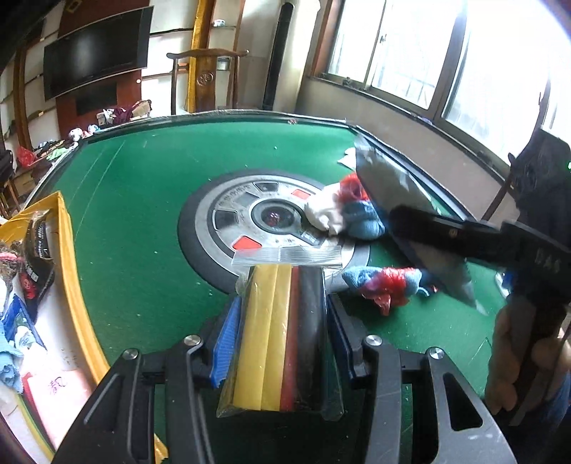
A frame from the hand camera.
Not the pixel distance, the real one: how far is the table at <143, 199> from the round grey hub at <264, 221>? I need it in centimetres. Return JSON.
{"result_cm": 16.6}
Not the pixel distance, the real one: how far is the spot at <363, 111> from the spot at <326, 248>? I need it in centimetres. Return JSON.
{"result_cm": 156.9}
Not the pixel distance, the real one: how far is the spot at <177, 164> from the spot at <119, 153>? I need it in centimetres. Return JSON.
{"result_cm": 16.5}
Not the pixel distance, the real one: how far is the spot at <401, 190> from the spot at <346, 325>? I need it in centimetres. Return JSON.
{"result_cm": 7.8}
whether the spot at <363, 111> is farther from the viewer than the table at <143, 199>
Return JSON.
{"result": true}
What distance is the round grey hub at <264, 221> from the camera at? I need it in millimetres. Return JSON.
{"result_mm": 251}
